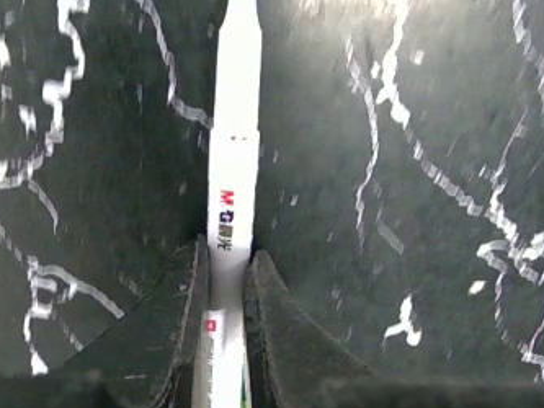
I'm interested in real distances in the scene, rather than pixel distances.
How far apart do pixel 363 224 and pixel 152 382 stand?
3.39 inches

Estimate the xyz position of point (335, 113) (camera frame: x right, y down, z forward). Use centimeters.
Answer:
(1.3, -1.9, 13.3)

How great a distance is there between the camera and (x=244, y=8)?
116 mm

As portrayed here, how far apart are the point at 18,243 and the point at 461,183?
3.96 inches

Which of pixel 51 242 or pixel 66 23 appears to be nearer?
pixel 66 23

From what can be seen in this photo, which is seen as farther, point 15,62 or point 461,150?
point 461,150

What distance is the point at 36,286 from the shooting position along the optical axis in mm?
150

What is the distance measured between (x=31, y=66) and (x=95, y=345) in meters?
0.061

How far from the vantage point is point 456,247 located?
0.156 meters

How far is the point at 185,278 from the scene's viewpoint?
4.64 inches

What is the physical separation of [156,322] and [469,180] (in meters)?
0.083

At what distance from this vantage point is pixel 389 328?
0.553 ft

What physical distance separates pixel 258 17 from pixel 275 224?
0.048m

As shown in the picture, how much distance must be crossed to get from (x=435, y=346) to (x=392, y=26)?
0.293ft

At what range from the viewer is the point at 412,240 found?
0.504 ft

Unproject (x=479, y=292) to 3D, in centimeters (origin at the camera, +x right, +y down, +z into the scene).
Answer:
(5.2, 2.2, 16.5)

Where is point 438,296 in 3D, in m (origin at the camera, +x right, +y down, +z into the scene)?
(0.041, 0.023, 0.164)

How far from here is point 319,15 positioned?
0.399 ft

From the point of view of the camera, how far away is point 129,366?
79mm

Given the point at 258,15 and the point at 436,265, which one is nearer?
the point at 258,15

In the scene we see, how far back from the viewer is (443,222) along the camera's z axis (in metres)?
0.152
